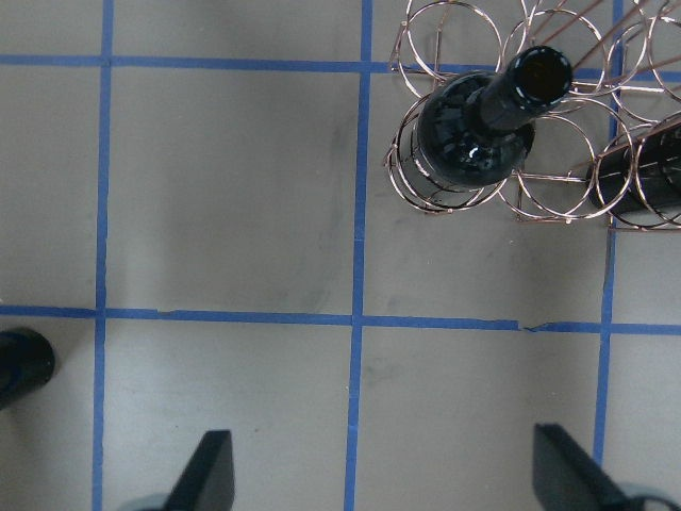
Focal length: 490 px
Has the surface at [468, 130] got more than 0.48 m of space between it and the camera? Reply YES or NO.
NO
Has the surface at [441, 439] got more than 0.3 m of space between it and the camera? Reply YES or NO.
YES
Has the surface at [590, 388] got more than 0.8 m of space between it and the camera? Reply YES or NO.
NO
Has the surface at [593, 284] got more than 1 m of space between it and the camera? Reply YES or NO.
NO
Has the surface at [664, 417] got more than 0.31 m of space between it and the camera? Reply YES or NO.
YES
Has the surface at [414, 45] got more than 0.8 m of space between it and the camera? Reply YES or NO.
NO
